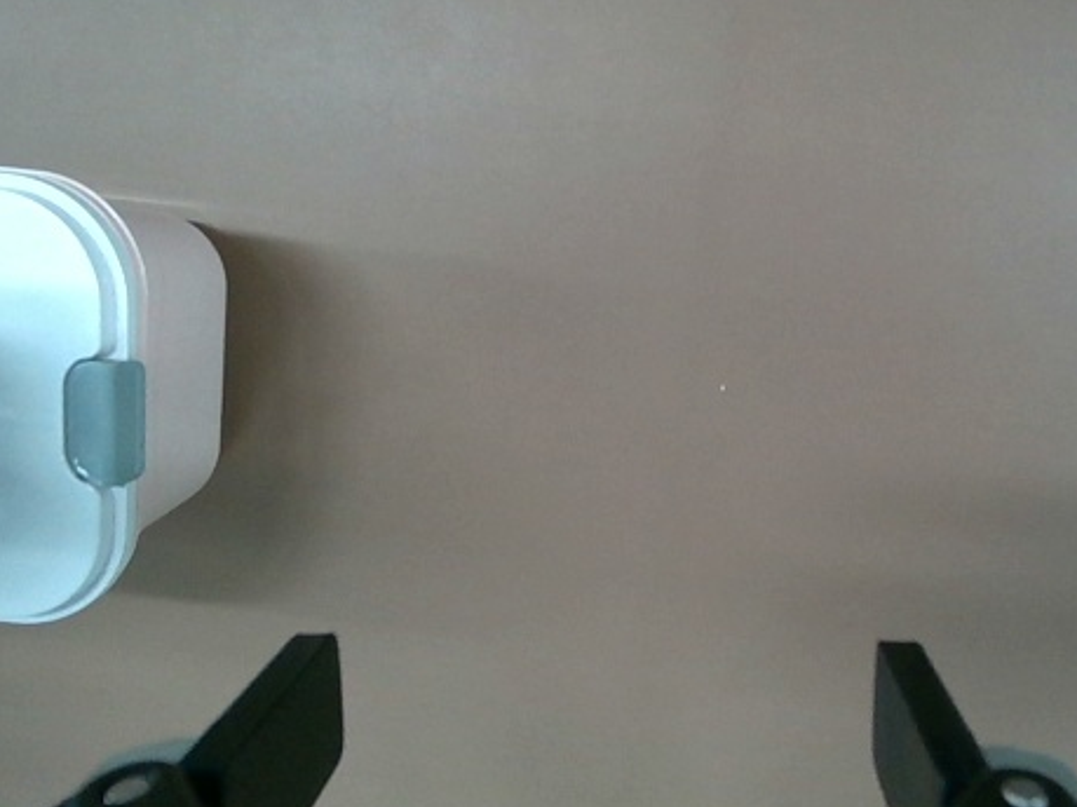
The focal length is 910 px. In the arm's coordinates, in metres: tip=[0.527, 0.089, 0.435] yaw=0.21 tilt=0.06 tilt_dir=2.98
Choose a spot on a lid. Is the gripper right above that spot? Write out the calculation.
Lid: at (31, 273)
Going straight down, the gripper lands at: (690, 363)
Gap right in the picture ≈ -0.327 m
Gap up in the picture ≈ 0.066 m
Picture right, in the arm's axes = (cos(yaw), sin(yaw)) = (cos(0.21), sin(0.21)) = (0.978, 0.208)
Picture up, in the arm's axes = (-sin(yaw), cos(yaw)) = (-0.208, 0.978)
Move = gap right × picture right + gap up × picture up = -0.327 × (0.978, 0.208) + 0.066 × (-0.208, 0.978) = (-0.334, -0.003) m
New position = tip + move = (0.527, 0.089) + (-0.334, -0.003) = (0.193, 0.086) m
Length of the move = √((-0.334)² + (-0.003)²) = 0.334 m
Lined up (within 0.02 m)? 0.334 ≥ 0.02, so no
